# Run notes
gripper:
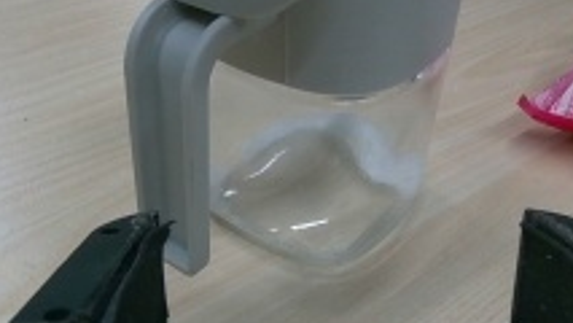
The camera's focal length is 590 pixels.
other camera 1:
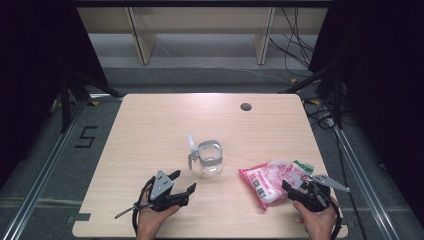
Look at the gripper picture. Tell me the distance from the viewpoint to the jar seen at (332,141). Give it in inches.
around 9.8 inches
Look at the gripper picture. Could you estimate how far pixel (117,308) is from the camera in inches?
around 2.9 inches
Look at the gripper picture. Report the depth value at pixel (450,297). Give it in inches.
around 7.4 inches
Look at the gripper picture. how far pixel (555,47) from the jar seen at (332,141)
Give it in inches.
around 6.9 inches
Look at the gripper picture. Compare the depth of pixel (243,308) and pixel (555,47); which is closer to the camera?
pixel (243,308)
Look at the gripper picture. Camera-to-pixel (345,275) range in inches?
around 7.7 inches
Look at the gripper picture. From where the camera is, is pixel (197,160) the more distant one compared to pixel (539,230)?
yes
